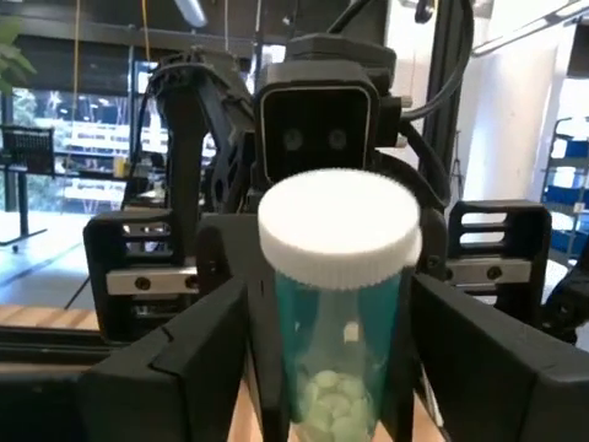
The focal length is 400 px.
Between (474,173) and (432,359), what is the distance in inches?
170.73

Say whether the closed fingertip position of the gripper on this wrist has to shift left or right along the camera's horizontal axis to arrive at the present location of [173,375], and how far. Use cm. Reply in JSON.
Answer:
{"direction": "left", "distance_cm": 2.7}

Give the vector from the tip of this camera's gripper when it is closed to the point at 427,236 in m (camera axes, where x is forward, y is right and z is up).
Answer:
(0.030, 0.037, 0.015)

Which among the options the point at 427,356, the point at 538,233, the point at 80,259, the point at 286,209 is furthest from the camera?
the point at 80,259

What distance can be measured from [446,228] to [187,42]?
4.393m

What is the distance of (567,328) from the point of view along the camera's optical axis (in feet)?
1.988

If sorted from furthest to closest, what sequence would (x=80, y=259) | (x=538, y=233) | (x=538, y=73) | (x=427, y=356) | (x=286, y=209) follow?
(x=538, y=73) → (x=80, y=259) → (x=538, y=233) → (x=427, y=356) → (x=286, y=209)

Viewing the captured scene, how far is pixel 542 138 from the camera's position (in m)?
4.004

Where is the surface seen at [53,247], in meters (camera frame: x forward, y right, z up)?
(3.645, -2.240, -0.246)

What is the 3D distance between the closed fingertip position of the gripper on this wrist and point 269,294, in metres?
0.017

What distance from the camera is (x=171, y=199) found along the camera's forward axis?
0.514m

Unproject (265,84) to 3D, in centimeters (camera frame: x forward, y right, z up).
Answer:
(15.2, -1.1, 5.2)

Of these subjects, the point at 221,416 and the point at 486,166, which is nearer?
the point at 221,416

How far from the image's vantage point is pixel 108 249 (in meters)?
0.157

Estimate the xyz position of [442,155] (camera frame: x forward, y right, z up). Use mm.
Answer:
(562, 208, 92)

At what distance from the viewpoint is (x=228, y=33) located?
4.027 metres

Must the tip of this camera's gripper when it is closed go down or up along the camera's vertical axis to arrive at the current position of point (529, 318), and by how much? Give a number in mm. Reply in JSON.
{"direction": "down", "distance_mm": 21}

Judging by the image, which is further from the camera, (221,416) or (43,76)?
(43,76)

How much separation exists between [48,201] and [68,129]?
724 mm

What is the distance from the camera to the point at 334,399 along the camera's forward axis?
80 mm

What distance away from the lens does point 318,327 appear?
0.068 meters

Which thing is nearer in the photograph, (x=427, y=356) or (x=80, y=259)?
(x=427, y=356)

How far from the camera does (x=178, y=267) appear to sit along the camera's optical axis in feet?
0.529

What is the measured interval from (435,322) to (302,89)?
0.101 metres

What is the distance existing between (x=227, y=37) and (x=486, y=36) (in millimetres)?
2565

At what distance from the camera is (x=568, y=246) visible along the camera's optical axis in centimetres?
396.2

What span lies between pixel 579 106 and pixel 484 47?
49.60 inches
